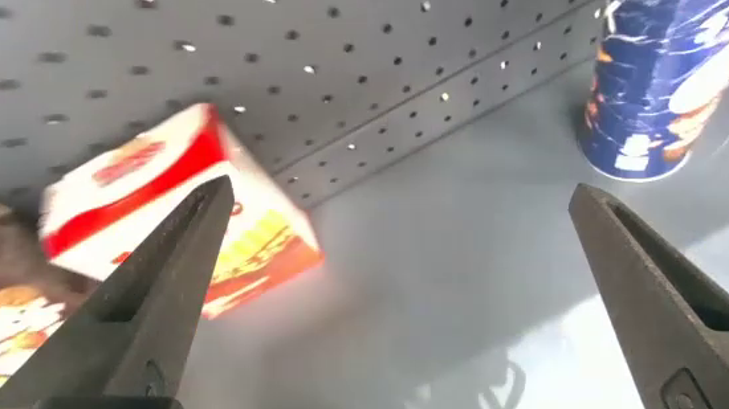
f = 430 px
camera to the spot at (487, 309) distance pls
0.274 metres

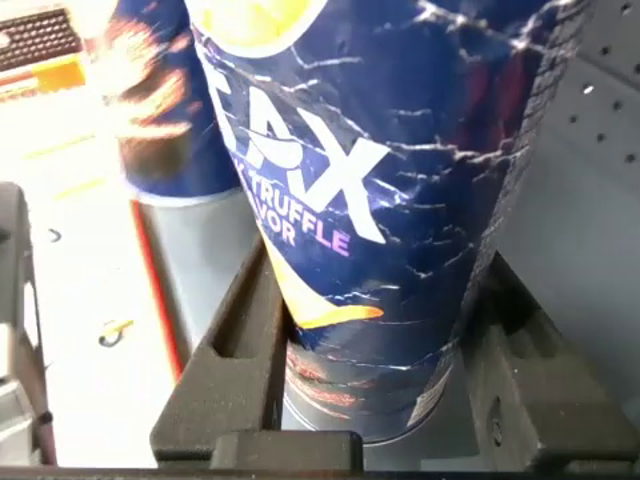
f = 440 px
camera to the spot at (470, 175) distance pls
0.055 metres

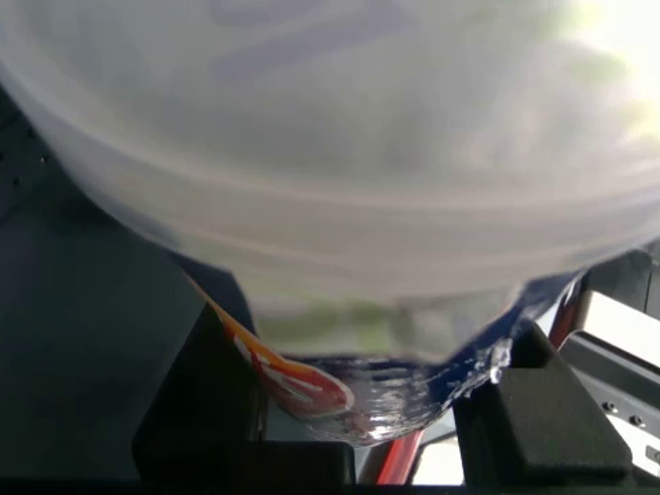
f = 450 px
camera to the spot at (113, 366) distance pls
0.261 metres

